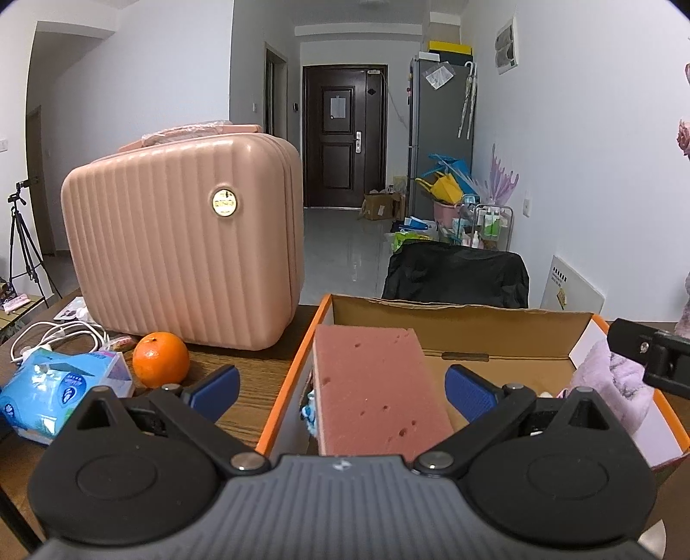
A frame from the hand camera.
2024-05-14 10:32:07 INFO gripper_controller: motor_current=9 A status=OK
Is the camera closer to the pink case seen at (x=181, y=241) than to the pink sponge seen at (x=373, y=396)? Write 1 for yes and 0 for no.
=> 0
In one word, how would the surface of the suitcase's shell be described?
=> Ribbed
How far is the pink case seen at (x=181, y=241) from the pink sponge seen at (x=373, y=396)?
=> 0.24 m
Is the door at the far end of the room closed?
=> Yes, the door at the far end of the room is closed.
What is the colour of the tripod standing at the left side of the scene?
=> The tripod is black.
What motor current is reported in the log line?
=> 9 A
